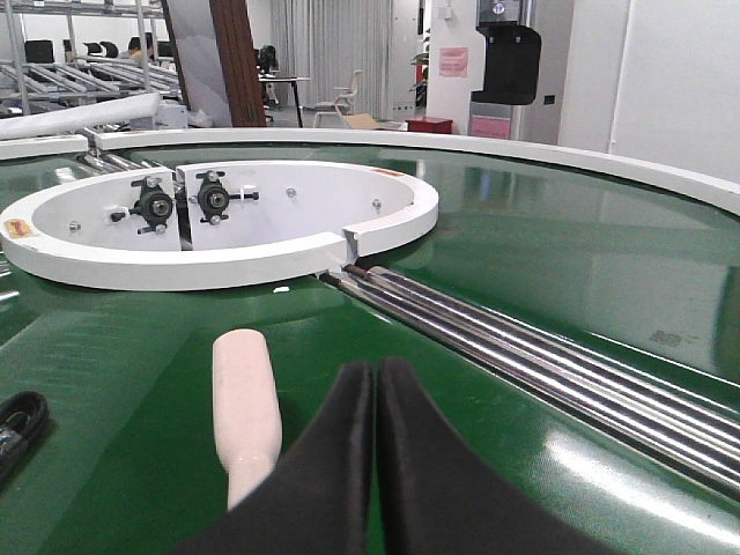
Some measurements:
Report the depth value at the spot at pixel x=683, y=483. The depth of the spot at pixel x=683, y=483 is 35.4 centimeters.
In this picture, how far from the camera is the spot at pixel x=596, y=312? Measured from the camera, the spot at pixel x=596, y=312 is 59.6 centimeters away.
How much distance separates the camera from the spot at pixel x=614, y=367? The spot at pixel x=614, y=367 is at a depth of 49.0 centimeters.
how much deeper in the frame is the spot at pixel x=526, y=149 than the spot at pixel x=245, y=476 Relative to the camera, the spot at pixel x=526, y=149 is deeper than the spot at pixel x=245, y=476 by 116.8 centimeters.
